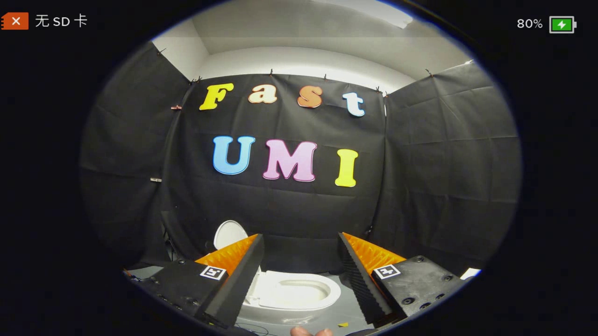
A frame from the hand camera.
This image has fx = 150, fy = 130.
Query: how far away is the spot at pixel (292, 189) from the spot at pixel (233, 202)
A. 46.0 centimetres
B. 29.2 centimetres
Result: A.
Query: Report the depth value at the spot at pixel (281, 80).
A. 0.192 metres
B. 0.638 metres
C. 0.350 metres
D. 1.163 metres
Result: D.
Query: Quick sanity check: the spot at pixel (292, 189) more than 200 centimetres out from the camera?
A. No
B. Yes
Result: A.
